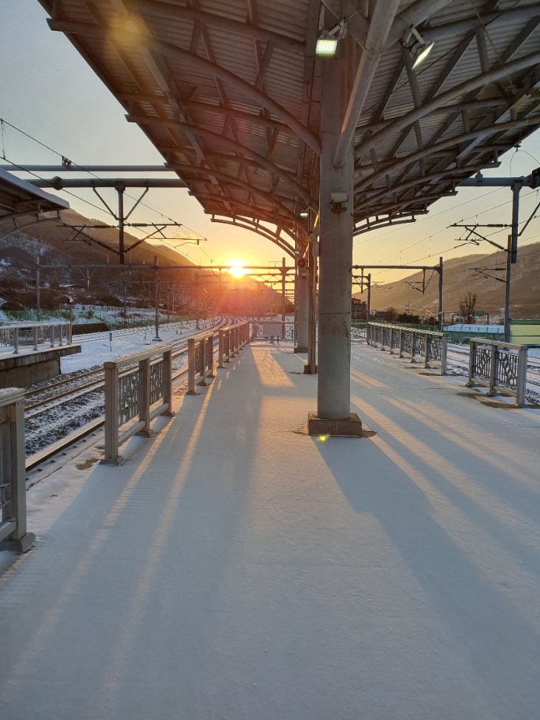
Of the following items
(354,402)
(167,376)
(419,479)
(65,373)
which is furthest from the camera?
(65,373)

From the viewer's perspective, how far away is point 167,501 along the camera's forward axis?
3829mm

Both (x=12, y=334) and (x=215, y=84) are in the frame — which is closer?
(x=215, y=84)

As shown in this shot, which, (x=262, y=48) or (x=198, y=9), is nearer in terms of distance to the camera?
(x=198, y=9)

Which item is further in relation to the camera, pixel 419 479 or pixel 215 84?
pixel 215 84

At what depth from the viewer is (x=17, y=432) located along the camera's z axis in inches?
115

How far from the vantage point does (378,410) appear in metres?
7.73

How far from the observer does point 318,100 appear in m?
7.33

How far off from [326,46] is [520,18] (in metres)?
3.28

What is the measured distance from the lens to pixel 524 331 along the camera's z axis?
32000 millimetres

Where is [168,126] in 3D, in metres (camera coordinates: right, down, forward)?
(-1.94, -4.42, 8.74)

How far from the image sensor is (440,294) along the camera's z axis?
86.4 feet

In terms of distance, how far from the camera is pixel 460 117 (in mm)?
9153

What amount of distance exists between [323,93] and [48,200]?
303 inches

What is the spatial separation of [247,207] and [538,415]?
11.6m

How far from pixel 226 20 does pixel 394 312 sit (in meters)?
52.7

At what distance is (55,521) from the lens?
342 cm

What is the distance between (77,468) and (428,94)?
7.92 metres

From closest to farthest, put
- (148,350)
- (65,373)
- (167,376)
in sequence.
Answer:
(148,350), (167,376), (65,373)

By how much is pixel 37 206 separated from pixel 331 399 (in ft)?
29.7

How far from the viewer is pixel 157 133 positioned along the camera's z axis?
9700mm

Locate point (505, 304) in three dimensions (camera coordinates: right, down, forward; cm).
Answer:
(1138, -265, 2225)

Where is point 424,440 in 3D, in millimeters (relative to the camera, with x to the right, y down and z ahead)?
(1958, 1032, 5856)
